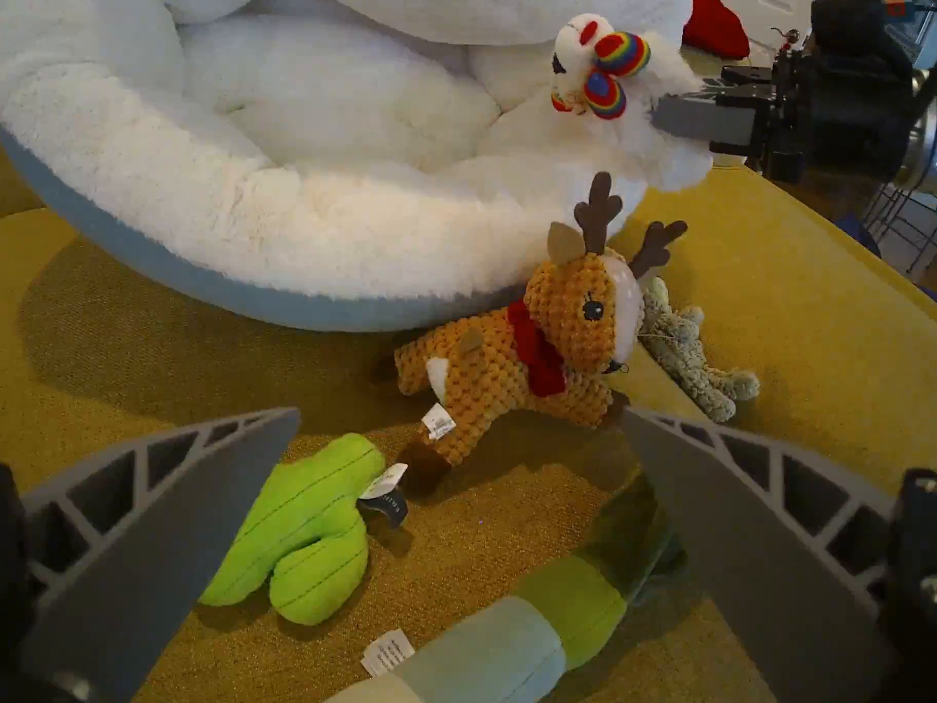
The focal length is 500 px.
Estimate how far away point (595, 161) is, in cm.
36.8
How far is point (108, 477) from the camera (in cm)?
7.2
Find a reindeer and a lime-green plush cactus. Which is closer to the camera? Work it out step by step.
Reindeer: at (540, 354), depth: about 27.9 cm
Lime-green plush cactus: at (302, 534), depth: about 21.1 cm
Depths: 21.1 < 27.9
Answer: lime-green plush cactus
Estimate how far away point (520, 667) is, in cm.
17.1
